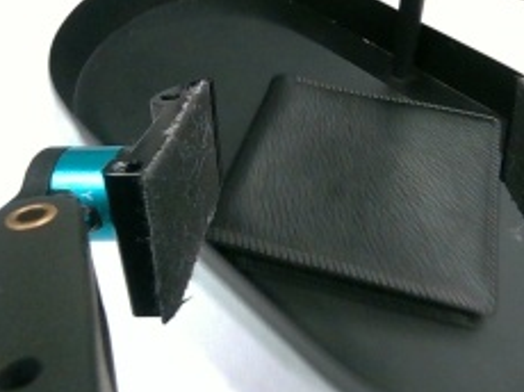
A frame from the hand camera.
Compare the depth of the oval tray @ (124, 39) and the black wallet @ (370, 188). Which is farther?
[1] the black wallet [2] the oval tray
[2]
